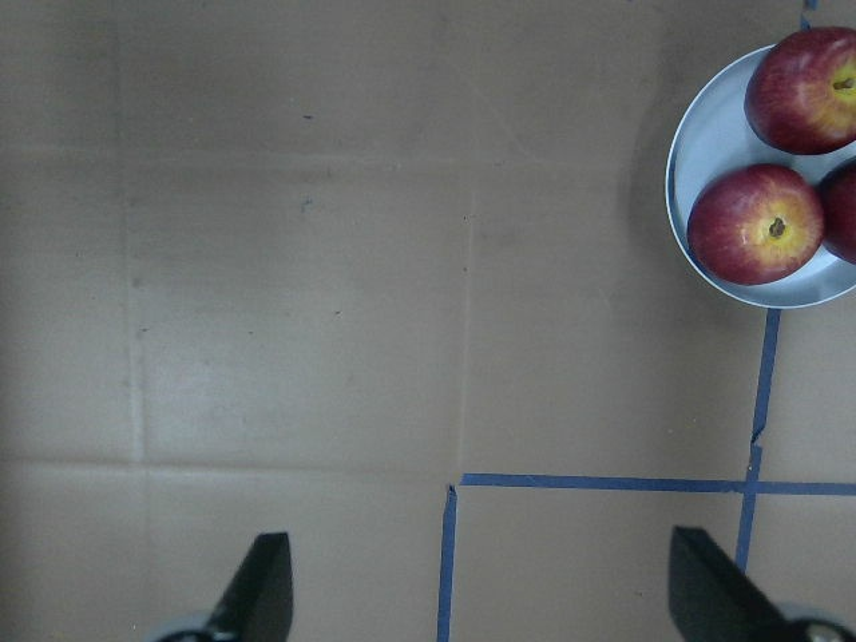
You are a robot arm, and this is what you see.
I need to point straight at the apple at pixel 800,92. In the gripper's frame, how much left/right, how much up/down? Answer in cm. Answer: 21.3 cm to the right, 17.7 cm up
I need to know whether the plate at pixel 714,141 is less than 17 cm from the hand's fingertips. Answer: no
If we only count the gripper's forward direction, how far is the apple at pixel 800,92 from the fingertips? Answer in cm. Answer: 23.3 cm
